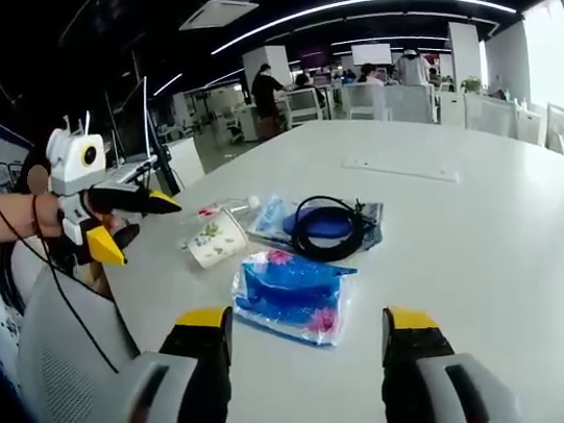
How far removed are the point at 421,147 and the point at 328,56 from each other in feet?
10.695

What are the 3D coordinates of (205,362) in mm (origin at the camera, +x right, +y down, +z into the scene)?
(-29, 54, 63)

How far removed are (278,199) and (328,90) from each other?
3.401 m

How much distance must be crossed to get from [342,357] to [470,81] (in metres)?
3.750

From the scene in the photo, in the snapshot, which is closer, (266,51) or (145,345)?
(145,345)

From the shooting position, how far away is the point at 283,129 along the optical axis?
363.8 cm

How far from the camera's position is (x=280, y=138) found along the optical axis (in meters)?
0.956

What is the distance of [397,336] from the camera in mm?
67

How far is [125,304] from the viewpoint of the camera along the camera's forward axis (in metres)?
0.295

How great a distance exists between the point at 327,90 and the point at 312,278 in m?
3.572

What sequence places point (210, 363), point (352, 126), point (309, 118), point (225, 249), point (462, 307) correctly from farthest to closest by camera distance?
point (309, 118) > point (352, 126) > point (225, 249) > point (462, 307) > point (210, 363)

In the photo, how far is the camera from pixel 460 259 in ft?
0.721

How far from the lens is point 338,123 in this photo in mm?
1004

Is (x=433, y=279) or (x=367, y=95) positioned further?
(x=367, y=95)

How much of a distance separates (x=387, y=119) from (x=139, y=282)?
1718 mm

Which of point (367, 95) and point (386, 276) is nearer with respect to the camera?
point (386, 276)

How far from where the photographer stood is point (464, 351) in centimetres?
12.6

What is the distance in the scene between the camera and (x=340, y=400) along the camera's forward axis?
13.7 cm

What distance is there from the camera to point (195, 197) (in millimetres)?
607

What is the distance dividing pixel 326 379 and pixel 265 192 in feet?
1.384

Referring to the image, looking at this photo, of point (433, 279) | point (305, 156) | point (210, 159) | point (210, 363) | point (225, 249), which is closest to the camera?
point (210, 363)

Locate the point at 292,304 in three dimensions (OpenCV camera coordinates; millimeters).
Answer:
(10, 106, 233)

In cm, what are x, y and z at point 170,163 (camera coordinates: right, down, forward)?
(-105.0, -45.0, 183.4)
